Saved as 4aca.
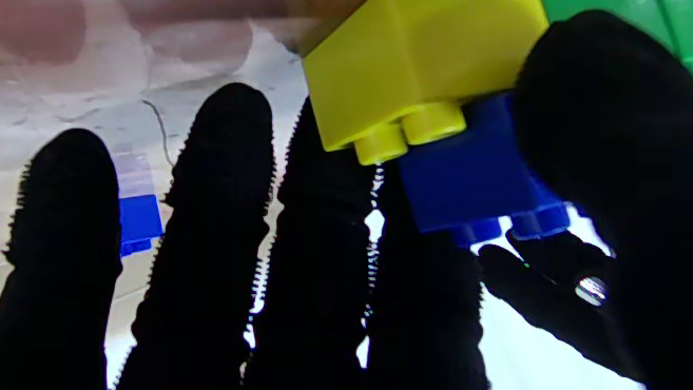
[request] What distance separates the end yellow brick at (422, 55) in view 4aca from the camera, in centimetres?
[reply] It's about 8.5 centimeters away.
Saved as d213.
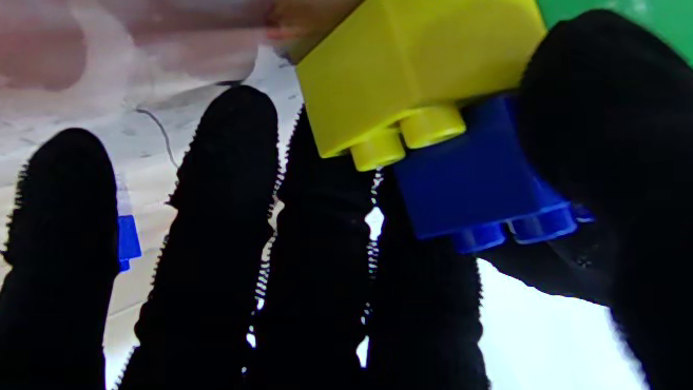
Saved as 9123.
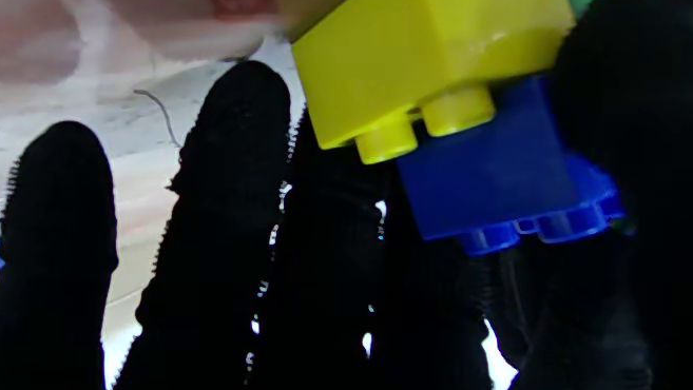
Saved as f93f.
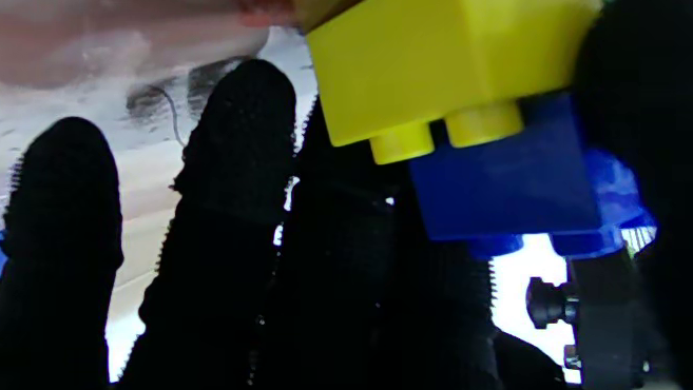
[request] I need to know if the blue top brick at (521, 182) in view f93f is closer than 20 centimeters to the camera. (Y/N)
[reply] Y.
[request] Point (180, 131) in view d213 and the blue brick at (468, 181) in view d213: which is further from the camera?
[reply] Looks like point (180, 131) in view d213.
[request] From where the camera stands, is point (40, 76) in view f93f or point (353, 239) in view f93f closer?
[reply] The closer one is point (40, 76) in view f93f.
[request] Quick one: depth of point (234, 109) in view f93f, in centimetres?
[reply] Roughly 9.3 centimeters from the viewpoint.
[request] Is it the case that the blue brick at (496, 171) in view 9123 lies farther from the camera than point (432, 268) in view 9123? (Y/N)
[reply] N.
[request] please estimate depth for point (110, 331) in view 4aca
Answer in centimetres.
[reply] Looks like 44.1 centimeters.
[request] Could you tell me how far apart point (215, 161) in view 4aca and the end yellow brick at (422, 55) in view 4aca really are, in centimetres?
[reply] My estimate is 4.1 centimeters.
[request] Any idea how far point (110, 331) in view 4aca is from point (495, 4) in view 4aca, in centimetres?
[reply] They're about 42.9 centimeters apart.
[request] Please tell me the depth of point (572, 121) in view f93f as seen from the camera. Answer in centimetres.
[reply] Approximately 7.7 centimeters.
